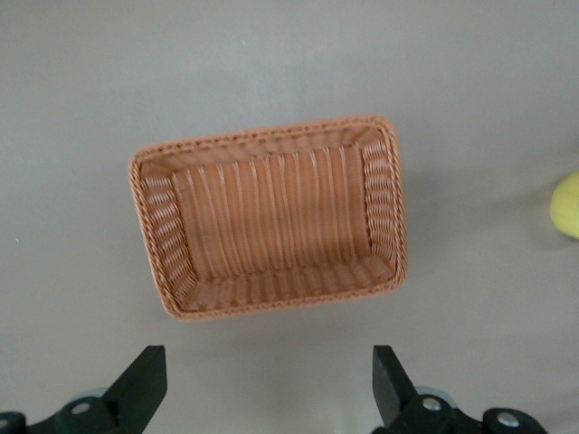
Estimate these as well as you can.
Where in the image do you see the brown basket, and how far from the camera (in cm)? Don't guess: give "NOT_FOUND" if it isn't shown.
column 149, row 227, 45.5 cm
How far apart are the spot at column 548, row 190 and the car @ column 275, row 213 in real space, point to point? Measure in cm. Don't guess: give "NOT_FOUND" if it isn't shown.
NOT_FOUND
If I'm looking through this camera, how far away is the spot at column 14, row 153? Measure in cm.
48.6
